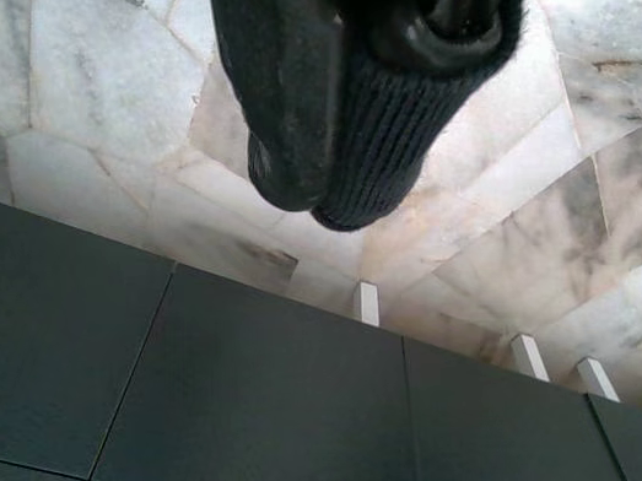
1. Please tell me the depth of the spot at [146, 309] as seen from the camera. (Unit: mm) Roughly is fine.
Approximately 591 mm.
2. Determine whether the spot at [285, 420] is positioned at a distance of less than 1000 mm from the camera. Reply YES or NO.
YES.
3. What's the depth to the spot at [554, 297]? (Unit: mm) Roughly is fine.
Estimated at 997 mm.
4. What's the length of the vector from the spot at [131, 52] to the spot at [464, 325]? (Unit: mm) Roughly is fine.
Best guess: 826 mm.
